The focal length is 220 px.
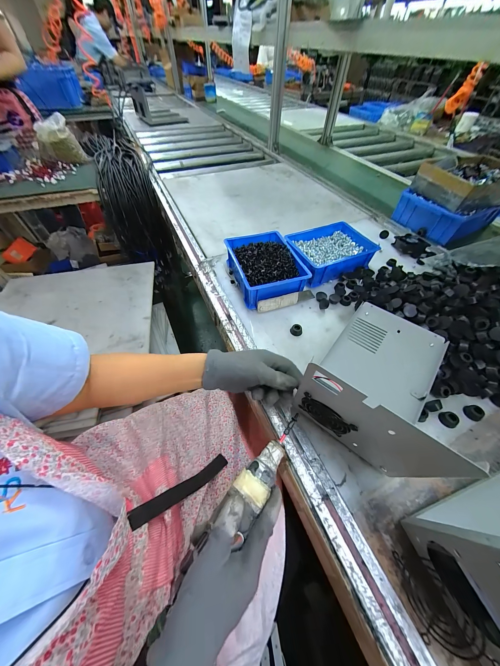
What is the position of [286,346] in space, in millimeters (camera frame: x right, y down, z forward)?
(72, 27, 435)

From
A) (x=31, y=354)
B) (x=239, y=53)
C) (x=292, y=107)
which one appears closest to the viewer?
(x=31, y=354)

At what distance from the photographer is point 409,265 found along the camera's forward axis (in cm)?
58.6

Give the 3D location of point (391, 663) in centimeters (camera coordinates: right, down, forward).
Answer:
(13.6, 31.7, 21.2)

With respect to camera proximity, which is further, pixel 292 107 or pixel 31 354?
pixel 292 107

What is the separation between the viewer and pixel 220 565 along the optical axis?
19.8cm

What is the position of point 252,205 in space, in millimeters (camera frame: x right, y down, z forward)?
(10, -456, 789)

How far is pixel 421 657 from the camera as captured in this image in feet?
0.699

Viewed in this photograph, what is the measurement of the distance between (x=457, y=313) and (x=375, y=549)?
0.402 meters

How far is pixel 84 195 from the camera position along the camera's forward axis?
857 millimetres

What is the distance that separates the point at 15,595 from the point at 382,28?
46.73 inches

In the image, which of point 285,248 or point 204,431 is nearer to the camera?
point 204,431

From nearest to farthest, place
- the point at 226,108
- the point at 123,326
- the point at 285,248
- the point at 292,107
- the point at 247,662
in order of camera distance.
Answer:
the point at 247,662, the point at 285,248, the point at 123,326, the point at 226,108, the point at 292,107

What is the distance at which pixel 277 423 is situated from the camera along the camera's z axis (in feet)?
1.129

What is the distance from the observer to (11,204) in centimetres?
79.1

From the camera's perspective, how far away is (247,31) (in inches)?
41.32

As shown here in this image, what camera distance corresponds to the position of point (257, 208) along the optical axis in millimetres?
772

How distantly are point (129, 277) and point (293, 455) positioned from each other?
921 millimetres

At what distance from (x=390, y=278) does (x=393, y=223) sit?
1.118ft

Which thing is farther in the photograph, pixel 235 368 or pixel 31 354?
pixel 235 368

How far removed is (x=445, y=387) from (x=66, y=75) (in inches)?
101.89

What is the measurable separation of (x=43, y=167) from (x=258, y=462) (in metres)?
1.379

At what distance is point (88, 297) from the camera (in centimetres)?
88.4
